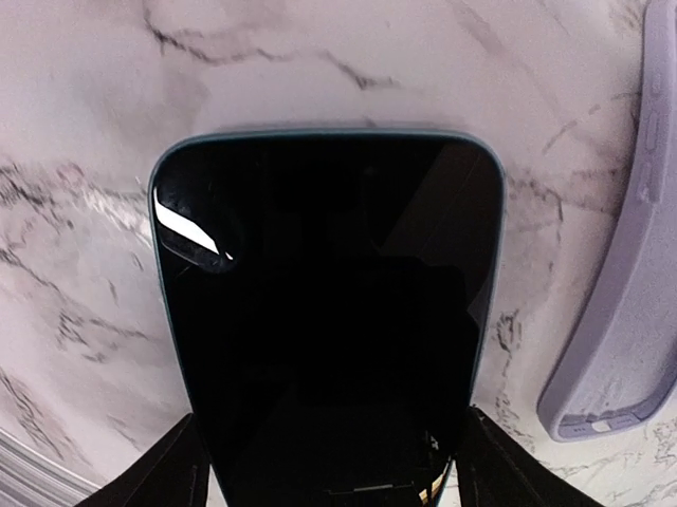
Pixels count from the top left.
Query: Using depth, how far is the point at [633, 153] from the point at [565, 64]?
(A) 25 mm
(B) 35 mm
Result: (B)
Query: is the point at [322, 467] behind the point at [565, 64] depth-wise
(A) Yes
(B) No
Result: (A)
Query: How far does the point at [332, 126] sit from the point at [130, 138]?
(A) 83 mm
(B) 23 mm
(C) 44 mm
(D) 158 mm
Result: (C)
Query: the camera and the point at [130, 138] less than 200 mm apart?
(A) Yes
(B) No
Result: (A)
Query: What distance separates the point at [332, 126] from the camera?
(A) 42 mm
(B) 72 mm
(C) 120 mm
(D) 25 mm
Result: (B)
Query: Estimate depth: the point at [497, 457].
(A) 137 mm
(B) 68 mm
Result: (B)
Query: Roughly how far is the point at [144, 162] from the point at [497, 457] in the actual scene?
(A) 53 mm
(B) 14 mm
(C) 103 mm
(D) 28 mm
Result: (C)
